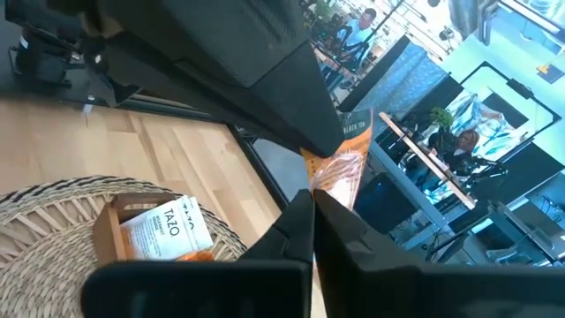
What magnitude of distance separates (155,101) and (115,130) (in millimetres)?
120

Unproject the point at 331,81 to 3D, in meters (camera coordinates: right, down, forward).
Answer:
(0.616, -1.004, 3.714)

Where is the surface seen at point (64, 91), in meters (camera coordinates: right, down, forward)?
(-0.321, -0.100, 0.418)

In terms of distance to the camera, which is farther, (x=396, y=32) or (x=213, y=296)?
(x=396, y=32)

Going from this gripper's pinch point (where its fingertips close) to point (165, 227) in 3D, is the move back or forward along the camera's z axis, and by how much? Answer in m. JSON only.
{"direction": "forward", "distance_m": 0.219}

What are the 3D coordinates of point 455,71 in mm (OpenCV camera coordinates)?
(2056, -1045, 3407)

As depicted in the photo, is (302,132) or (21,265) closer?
(302,132)

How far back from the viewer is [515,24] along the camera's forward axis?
10.622ft

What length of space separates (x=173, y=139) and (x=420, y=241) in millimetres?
2987

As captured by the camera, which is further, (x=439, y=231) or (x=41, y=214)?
(x=439, y=231)

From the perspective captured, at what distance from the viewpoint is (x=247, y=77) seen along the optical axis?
0.077m

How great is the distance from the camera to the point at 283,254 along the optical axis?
0.061m

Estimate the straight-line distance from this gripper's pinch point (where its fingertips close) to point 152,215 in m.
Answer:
0.279

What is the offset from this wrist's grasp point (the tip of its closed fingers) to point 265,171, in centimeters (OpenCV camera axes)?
(-5.1, 0.8, 52.5)

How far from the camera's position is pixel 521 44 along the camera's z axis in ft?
10.548

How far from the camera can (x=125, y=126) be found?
0.472m

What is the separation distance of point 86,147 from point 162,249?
19.9 cm

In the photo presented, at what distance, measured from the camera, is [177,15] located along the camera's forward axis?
6.7 cm

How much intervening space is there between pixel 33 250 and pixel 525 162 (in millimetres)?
3927

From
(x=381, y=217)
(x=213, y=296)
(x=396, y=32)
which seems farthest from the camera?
(x=396, y=32)

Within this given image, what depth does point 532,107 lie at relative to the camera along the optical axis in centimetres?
307.2

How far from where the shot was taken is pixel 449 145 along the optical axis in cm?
322.9

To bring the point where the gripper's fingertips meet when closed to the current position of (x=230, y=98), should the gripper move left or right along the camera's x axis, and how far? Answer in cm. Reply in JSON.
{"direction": "left", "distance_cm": 2.6}

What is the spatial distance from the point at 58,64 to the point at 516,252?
371.3 cm

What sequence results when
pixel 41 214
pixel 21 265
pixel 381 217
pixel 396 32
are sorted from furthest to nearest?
pixel 396 32, pixel 381 217, pixel 41 214, pixel 21 265

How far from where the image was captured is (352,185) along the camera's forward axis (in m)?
0.108

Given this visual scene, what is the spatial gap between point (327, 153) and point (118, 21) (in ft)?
0.232
